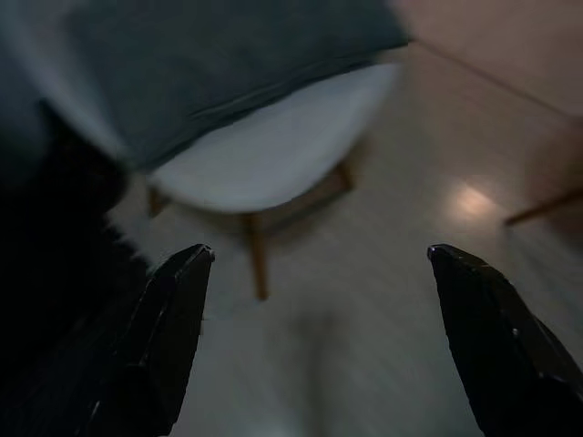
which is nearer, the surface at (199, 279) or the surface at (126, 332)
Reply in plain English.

Closer: the surface at (126, 332)

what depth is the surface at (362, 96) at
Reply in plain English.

Roughly 0.468 metres from the viewpoint.

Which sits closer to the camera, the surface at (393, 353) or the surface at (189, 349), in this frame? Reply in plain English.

Should be the surface at (189, 349).

